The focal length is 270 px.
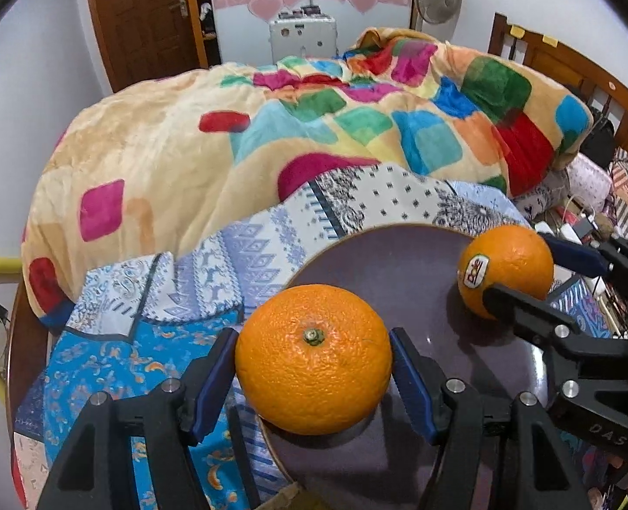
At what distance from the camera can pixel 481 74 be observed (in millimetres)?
395

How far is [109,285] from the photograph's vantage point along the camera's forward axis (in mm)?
229

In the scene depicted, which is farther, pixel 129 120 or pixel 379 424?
pixel 129 120

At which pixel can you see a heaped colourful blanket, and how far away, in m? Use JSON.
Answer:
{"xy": [314, 122], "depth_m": 0.381}

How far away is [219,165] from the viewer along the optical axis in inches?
12.71

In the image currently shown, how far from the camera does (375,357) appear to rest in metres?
0.090

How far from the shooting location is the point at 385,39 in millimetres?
643

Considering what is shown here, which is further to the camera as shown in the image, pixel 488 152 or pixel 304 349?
pixel 488 152

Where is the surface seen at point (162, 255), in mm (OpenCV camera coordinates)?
(-172, 0, 269)

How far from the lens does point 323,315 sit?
0.096 m

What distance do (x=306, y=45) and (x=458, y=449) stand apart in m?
1.589

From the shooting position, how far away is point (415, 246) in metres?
0.175

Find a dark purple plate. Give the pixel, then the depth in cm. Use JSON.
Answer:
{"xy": [405, 270], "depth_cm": 16.9}

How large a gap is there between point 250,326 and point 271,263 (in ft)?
0.532

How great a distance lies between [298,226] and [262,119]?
0.179 meters

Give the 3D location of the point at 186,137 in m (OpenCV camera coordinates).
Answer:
(-0.185, -0.173, 0.332)

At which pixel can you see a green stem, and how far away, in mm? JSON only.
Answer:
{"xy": [313, 336], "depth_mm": 88}

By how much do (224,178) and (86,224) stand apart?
228mm

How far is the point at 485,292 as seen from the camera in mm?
112
